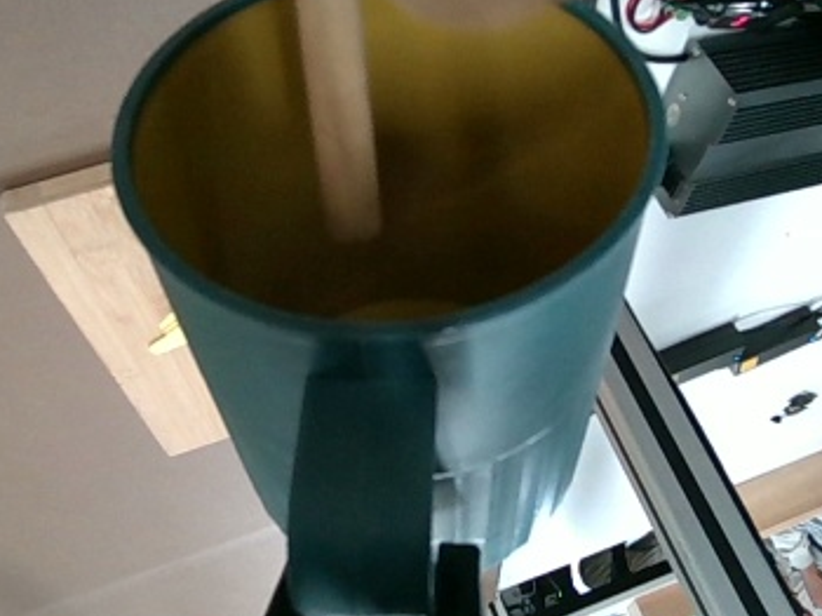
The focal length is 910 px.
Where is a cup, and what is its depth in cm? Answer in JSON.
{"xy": [402, 379], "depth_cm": 11.9}
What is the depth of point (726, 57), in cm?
56.6
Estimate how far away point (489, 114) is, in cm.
17.8
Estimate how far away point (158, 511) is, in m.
0.838
